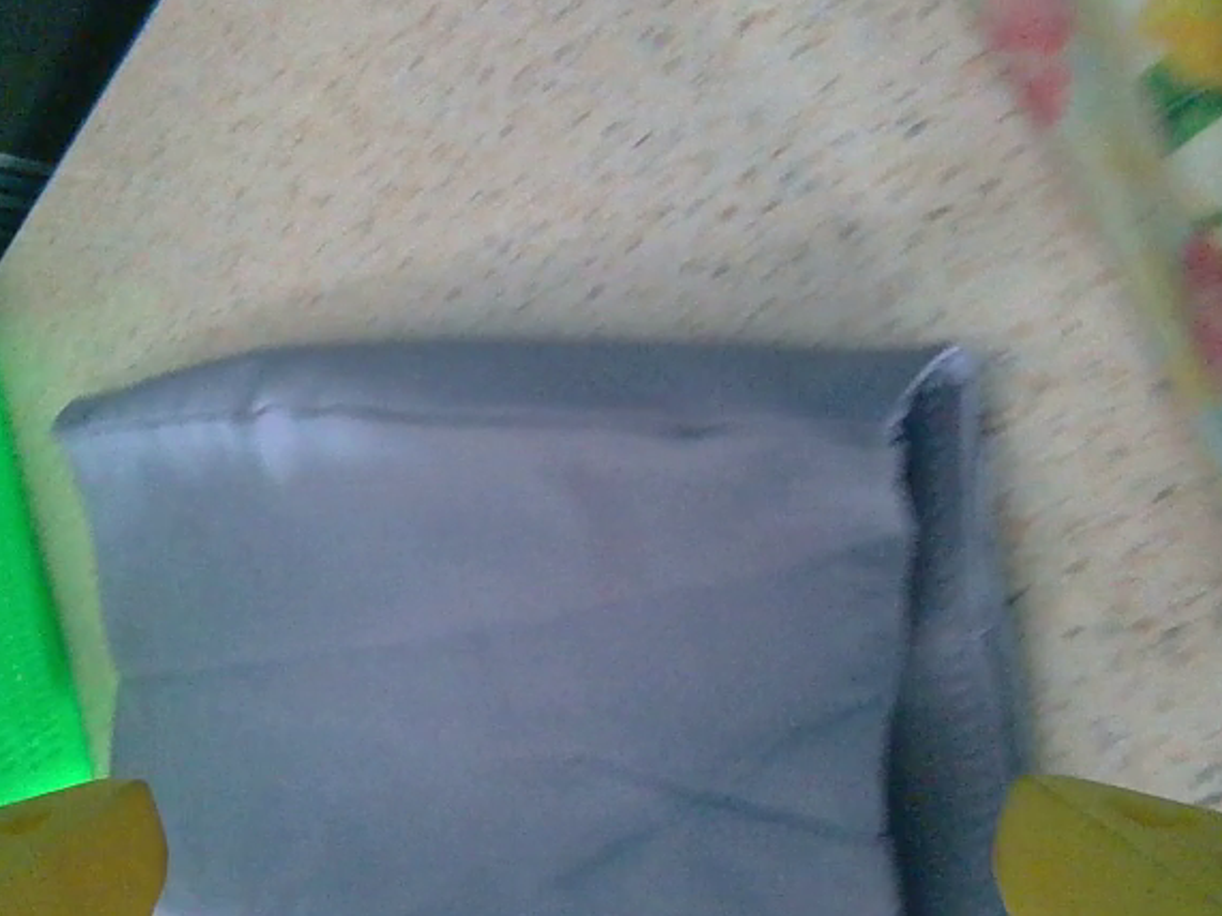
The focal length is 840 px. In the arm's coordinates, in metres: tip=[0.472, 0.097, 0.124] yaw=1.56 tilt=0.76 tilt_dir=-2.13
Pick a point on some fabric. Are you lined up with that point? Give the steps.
Fabric: pixel (514, 645)
Spot straight below the gripper: (889, 639)
Error right in the picture ≈ -0.109 m
Error up in the picture ≈ -0.018 m
Picture right, in the arm's axes = (cos(yaw), sin(yaw)) = (cos(1.56), sin(1.56)) = (0.011, 1.000)
Picture up, in the arm's axes = (-sin(yaw), cos(yaw)) = (-1.000, 0.011)
Move = error right * picture right + error up * picture up = -0.109 * (0.011, 1.000) + (-0.018) * (-1.000, 0.011) = (0.017, -0.109) m
Target = tip + move = (0.472, 0.097) + (0.017, -0.109) = (0.489, -0.012) m
Length of the move = sqrt(0.017^2 + (-0.109)^2) = 0.110 m
Lined up (within 0.02 m)? 0.110 >= 0.02, so no
